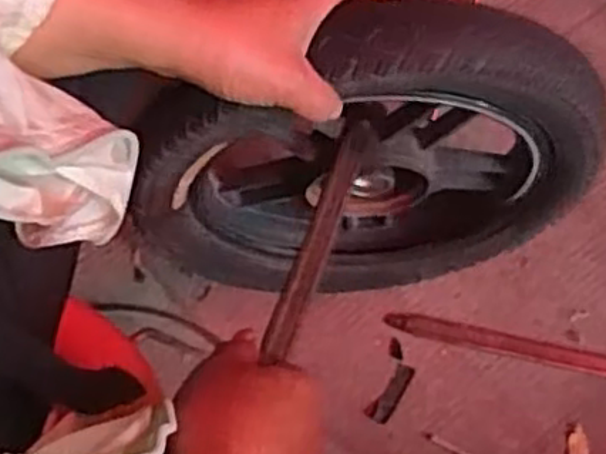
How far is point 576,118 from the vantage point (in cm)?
57.1

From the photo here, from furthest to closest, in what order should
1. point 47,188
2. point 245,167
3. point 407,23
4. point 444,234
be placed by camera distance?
point 444,234 → point 245,167 → point 407,23 → point 47,188

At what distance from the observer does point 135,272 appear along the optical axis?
84.0 cm

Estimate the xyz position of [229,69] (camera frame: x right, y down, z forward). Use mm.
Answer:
(-36, -80, 449)

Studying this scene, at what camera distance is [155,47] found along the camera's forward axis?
0.433 m

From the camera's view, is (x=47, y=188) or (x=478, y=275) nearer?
(x=47, y=188)

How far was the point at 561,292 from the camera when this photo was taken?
0.796 metres

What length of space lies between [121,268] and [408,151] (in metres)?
0.327

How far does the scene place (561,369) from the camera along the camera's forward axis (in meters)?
0.774

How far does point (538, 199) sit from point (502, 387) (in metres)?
0.190

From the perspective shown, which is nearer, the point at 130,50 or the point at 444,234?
the point at 130,50

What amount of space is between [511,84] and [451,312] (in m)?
0.323

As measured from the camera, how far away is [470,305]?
804 millimetres

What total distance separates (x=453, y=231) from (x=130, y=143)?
0.396 meters

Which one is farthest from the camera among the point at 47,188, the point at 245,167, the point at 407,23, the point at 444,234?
the point at 444,234

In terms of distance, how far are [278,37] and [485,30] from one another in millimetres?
136

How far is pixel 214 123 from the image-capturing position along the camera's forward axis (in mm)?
531

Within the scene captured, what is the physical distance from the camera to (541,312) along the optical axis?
79.2 centimetres

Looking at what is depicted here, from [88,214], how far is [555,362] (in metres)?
0.495

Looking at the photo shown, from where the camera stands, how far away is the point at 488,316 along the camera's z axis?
799 millimetres

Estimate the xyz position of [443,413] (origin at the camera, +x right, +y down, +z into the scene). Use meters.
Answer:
(0.126, 0.168, 0.786)

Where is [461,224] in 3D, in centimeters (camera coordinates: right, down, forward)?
(13.7, -0.2, 74.7)

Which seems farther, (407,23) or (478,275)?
(478,275)
